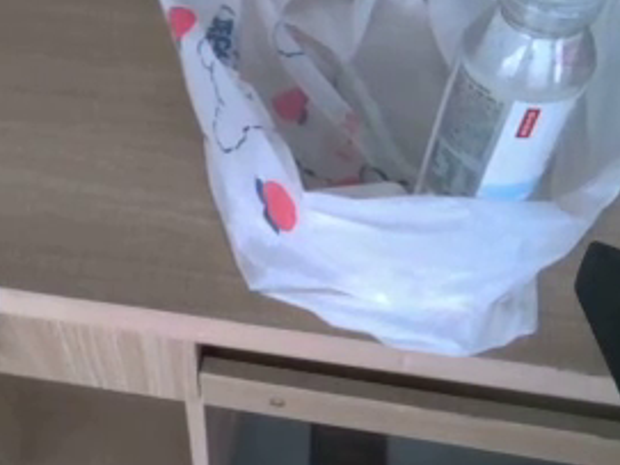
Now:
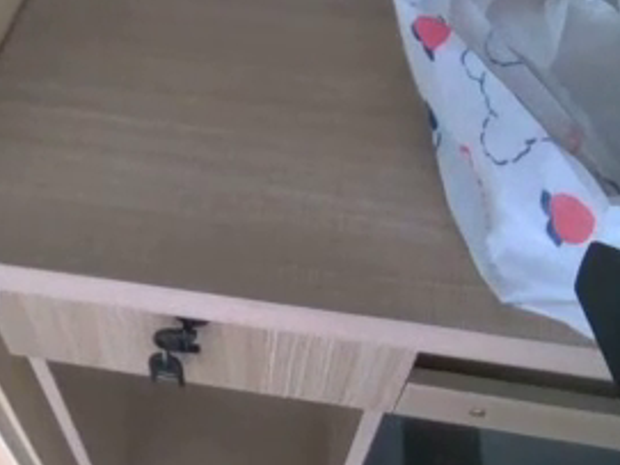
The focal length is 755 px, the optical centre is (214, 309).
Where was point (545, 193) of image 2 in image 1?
[258, 180]
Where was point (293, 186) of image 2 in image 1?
[72, 177]
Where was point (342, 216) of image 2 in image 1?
[113, 206]
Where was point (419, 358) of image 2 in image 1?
[202, 349]
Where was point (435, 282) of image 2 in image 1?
[192, 271]
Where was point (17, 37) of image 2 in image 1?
out of view
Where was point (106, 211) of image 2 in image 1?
out of view
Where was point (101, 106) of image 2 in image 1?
out of view
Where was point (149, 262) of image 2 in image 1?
out of view
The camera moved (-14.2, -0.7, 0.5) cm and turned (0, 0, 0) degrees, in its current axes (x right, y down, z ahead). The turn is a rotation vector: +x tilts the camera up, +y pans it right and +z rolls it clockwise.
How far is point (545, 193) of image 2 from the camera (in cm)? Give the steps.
Match in image 1: (258, 180)
Lens distortion: small
Corrected for the turn = (258, 180) rotated by (0, 0, 0) degrees = (258, 180)
Disparity in x = 258 - 545 = -287 px
Pixels from centre = 258 - 214 = 44 px
Depth = (focal length * move right - pixels from centre * move ahead) / disparity = (755 * (-14.2) - 44 * 0.5) / (-287) = (-10721 - 22) / (-287) = -10743 / (-287) = 37.4 cm
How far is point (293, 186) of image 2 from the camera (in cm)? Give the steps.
Match in image 1: (72, 177)
Lens distortion: small
Corrected for the turn = (72, 177) rotated by (0, 0, 0) degrees = (72, 177)
Disparity in x = 72 - 293 = -221 px
Pixels from centre = 72 - 214 = -142 px
Depth = (focal length * move right - pixels from centre * move ahead) / disparity = (755 * (-14.2) - (-142) * 0.5) / (-221) = (-10721 - (-71)) / (-221) = -10650 / (-221) = 48.2 cm
